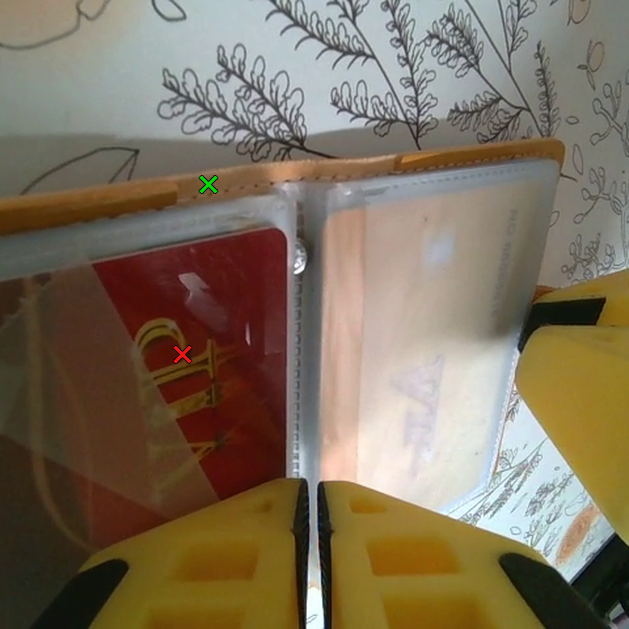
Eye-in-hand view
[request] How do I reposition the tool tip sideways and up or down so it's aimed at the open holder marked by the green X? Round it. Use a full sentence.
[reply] The lateral and vertical move bringing the gripper in line with the open holder marked by the green X is 0.02 m to the left and 0.06 m up.
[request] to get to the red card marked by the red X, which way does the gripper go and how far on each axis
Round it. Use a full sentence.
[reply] The end effector reaches the red card marked by the red X with its fingertips after moving 0.02 m to the left, 0.04 m up and 0.01 m back.
